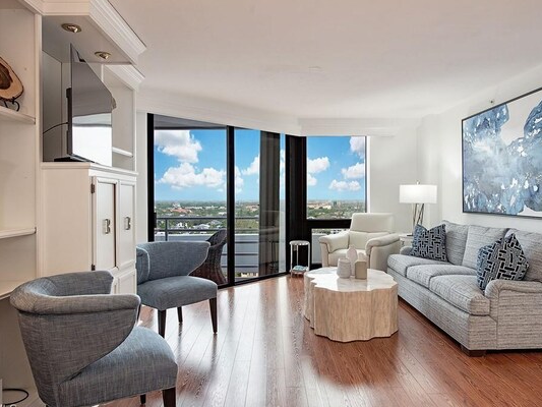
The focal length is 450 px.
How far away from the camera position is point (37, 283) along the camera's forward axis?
77.7 inches

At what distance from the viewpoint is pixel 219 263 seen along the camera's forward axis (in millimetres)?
5801

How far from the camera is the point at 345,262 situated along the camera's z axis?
4.23 meters

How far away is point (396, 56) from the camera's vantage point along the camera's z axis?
3.71 meters

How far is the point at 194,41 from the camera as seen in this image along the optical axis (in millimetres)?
3386

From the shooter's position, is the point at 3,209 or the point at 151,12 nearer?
the point at 3,209

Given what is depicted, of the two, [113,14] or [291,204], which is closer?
[113,14]

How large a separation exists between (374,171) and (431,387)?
4.62 meters

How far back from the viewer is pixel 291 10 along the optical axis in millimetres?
2781

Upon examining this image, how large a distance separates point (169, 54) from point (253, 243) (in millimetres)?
3165

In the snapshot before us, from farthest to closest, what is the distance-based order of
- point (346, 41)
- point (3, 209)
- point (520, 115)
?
point (520, 115) → point (346, 41) → point (3, 209)

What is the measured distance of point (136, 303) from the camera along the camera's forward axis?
1855 mm

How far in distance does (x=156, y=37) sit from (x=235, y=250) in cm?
331

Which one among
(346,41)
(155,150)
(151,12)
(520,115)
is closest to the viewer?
(151,12)

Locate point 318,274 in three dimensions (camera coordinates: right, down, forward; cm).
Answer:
(47, 70, 442)

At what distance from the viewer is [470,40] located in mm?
3298

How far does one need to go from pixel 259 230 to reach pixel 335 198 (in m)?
1.57

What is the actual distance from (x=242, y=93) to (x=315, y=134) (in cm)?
205

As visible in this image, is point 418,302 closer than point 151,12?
No

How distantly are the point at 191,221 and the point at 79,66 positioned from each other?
12.4 ft

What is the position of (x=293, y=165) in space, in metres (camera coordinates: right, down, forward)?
(0.35, -0.60, 7.05)

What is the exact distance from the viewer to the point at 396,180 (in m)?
6.98

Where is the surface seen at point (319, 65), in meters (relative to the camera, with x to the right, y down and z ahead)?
(0.44, -1.24, 4.00)
